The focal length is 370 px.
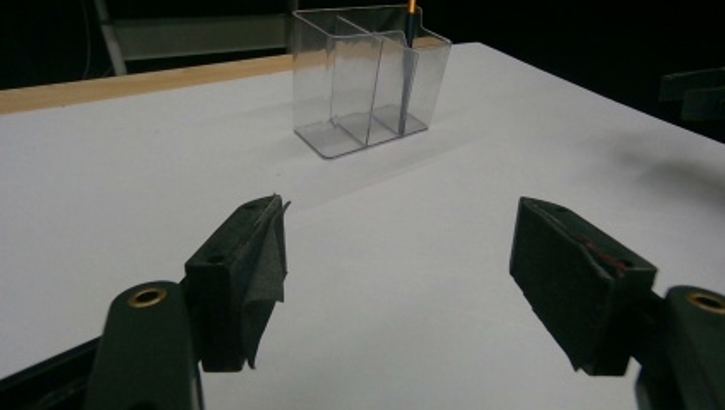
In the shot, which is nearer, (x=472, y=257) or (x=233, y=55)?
(x=472, y=257)

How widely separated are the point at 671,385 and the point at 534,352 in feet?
0.52

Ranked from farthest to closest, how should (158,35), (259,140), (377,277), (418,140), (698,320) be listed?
1. (158,35)
2. (418,140)
3. (259,140)
4. (377,277)
5. (698,320)

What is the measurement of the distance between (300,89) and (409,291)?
0.19m

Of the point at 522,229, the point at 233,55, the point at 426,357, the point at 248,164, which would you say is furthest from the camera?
the point at 233,55

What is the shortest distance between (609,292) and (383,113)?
0.28 metres

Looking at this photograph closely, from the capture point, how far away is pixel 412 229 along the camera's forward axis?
0.866 ft

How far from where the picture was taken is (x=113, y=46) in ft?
4.39

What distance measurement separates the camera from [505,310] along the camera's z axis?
221mm

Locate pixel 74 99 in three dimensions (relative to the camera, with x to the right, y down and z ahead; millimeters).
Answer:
(-293, -107, 373)

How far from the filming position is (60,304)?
188 mm

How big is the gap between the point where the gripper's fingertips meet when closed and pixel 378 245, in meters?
0.14

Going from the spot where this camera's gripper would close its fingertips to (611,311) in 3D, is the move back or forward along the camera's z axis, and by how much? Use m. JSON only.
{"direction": "back", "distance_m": 0.048}

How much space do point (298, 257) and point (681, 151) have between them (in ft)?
1.48

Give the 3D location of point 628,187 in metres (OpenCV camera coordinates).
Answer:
(0.248, -0.017, 0.344)

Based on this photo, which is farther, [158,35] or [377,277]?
[158,35]

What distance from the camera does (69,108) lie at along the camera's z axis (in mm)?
327

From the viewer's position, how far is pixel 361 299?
0.702 ft

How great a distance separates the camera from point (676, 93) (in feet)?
1.12

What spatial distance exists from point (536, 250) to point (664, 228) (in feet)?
0.98

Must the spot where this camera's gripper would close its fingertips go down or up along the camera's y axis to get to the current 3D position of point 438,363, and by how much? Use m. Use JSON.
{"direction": "down", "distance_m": 0.074}

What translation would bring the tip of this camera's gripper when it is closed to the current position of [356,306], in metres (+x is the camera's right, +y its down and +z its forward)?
(-0.013, 0.050, 0.097)

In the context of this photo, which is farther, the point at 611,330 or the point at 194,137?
the point at 194,137

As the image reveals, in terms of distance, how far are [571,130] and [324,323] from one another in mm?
370

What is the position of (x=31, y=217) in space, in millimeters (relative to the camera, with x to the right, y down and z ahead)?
(-205, 8, 228)

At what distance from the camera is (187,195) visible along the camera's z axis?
26.1 centimetres

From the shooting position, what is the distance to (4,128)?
0.29 metres
